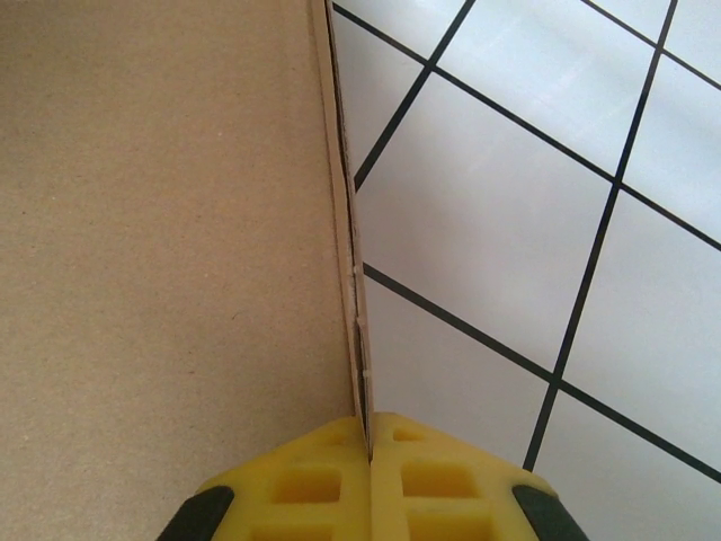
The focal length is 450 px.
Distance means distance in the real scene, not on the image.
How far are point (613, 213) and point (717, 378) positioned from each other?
0.259 ft

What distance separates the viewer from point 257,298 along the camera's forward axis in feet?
0.423

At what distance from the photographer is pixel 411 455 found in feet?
0.236

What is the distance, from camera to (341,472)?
0.068 m

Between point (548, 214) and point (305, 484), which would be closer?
point (305, 484)

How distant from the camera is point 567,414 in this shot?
160 mm

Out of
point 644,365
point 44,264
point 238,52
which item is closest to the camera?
point 44,264

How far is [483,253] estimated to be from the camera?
0.172m

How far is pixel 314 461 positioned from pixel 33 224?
0.110m

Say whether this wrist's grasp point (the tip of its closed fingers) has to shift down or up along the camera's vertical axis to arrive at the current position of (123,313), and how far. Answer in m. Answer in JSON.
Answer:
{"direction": "up", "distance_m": 0.024}

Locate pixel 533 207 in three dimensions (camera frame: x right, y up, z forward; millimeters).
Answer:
(72, 28, 185)

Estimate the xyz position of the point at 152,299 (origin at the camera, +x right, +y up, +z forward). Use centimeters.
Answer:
(-5.8, -0.7, 12.4)

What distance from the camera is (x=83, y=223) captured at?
0.126m

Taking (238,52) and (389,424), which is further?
(238,52)

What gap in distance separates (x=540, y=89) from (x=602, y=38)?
6.0 centimetres

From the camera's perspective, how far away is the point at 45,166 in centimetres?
12.9

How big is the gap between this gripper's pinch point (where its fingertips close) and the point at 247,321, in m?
0.052

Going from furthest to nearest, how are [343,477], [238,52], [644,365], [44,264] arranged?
[644,365]
[238,52]
[44,264]
[343,477]

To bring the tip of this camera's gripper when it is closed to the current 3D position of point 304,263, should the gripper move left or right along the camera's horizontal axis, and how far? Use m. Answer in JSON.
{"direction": "left", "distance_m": 0.019}

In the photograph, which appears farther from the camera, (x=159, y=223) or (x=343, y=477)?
(x=159, y=223)

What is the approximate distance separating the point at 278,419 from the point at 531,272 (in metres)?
0.112

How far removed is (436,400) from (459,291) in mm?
41

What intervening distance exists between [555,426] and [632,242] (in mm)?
91

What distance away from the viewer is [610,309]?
7.03 inches

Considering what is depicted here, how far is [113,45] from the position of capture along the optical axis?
0.471 ft

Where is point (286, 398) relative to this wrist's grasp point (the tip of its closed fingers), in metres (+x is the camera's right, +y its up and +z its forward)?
(-0.022, 0.000, 0.031)

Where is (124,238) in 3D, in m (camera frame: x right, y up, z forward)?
(-0.068, 0.011, 0.127)
